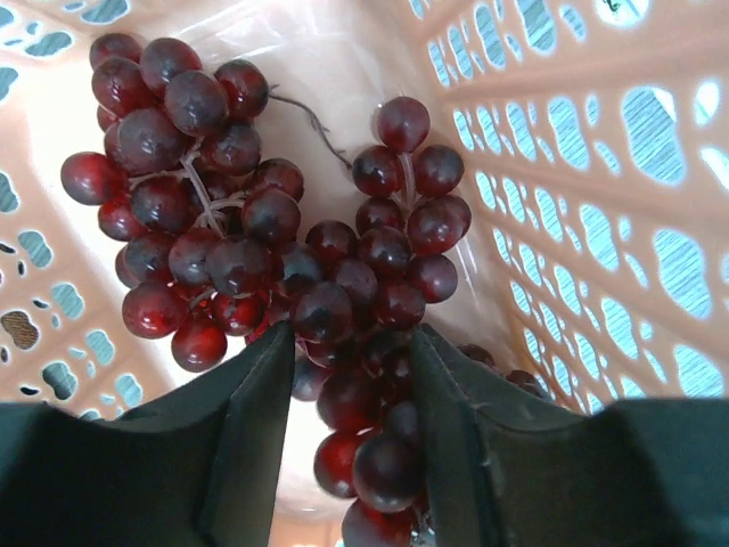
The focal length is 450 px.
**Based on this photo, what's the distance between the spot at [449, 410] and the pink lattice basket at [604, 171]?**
5.4 cm

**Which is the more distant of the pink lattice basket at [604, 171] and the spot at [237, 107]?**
the spot at [237, 107]

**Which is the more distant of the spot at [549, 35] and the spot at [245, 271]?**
the spot at [245, 271]

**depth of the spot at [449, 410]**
9.1 cm

